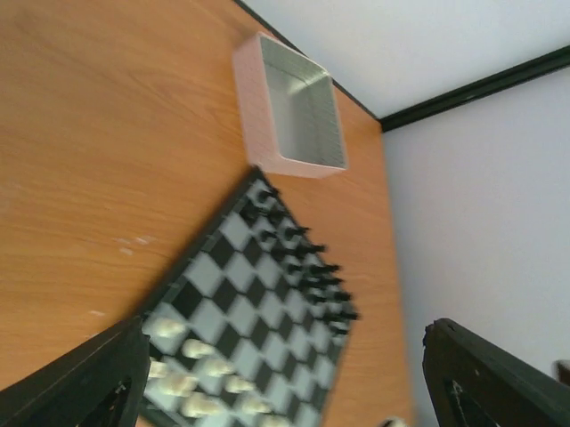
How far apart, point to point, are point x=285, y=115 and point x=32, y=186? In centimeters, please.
35.8 centimeters
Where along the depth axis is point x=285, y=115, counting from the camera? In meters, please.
0.531 meters
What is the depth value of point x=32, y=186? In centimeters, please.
25.8 centimeters
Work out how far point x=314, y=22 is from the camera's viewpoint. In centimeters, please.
59.5 centimeters
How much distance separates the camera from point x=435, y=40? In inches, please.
25.2 inches
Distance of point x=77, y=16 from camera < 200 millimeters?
no
